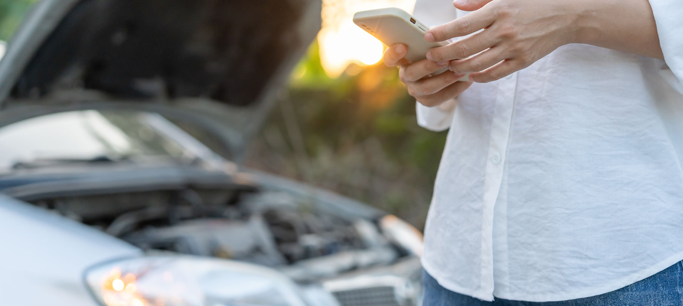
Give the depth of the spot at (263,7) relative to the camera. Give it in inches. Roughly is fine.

58 in.

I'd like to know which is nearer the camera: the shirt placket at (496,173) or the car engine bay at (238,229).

The shirt placket.

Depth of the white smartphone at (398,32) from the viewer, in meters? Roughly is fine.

0.65 m.

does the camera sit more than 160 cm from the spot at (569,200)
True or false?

False.

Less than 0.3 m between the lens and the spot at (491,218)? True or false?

False.

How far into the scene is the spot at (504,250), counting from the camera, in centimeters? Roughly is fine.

67 cm.

